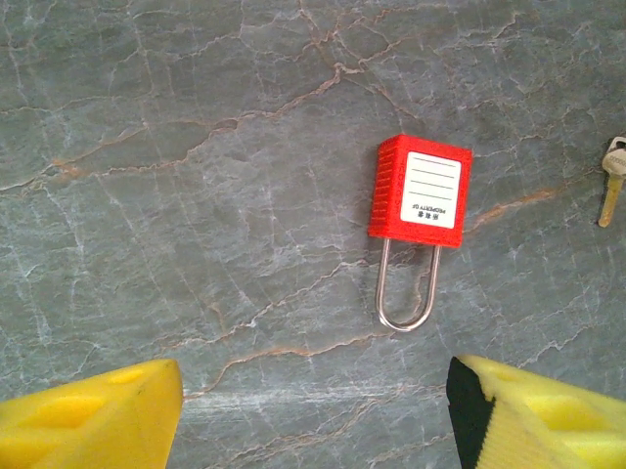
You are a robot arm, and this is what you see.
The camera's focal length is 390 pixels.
Operator: Putting the padlock at (419, 191) into the spot the key at (613, 184) currently occupies means moving it which way in the image, left or right?
(A) right (B) left
Robot: A
Operator: If the key at (613, 184) were removed, would the number of items to the right of the gripper, from the camera's view, go down?
(A) yes (B) no
Robot: A
